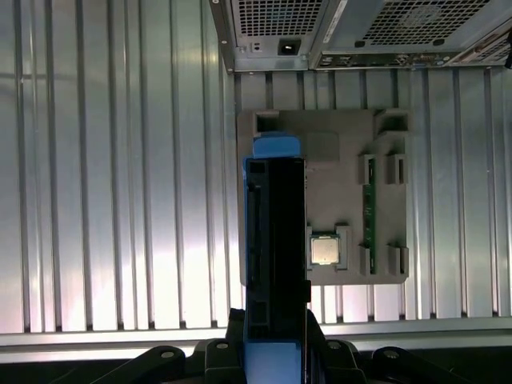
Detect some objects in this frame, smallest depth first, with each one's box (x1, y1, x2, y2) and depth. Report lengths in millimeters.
1. metal computer case: [210, 0, 512, 72]; 327 mm
2. green RAM module: [363, 158, 376, 274]; 375 mm

